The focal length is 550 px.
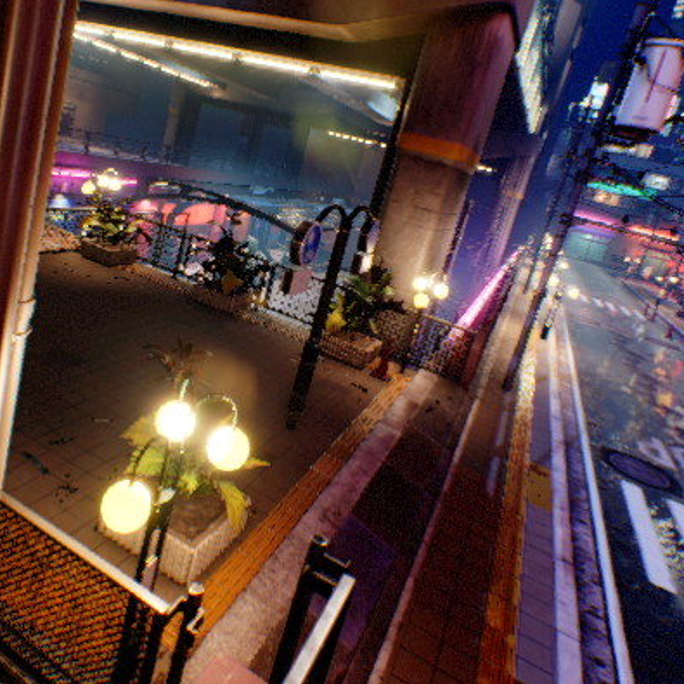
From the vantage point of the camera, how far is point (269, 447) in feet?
25.6

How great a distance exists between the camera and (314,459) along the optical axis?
789 cm

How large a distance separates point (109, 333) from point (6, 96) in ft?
28.4

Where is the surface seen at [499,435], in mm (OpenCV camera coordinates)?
(2841, 1633, 11126)

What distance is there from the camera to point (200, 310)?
12.3m

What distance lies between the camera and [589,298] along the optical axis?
120ft

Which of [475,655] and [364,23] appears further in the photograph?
[364,23]

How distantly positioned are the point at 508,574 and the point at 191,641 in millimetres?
4741

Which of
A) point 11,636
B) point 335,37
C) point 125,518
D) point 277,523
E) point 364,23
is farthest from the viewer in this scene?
point 335,37

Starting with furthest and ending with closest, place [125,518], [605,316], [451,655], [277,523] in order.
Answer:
[605,316] → [277,523] → [451,655] → [125,518]

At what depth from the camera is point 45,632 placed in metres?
4.33

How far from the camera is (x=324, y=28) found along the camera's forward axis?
12.0m

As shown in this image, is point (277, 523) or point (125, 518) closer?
point (125, 518)

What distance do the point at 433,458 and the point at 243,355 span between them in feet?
12.6

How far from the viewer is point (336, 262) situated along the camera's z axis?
301 inches

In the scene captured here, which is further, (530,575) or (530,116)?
(530,116)

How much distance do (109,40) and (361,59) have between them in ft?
91.3

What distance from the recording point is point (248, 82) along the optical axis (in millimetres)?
39503

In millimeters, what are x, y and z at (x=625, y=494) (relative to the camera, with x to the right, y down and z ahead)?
(4863, 2539, 10897)

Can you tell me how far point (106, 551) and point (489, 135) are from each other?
4142 cm

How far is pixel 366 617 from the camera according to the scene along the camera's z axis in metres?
5.77

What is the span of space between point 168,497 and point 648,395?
1730 cm

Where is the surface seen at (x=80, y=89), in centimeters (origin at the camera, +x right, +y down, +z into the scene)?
(-2630, -2541, 4999)
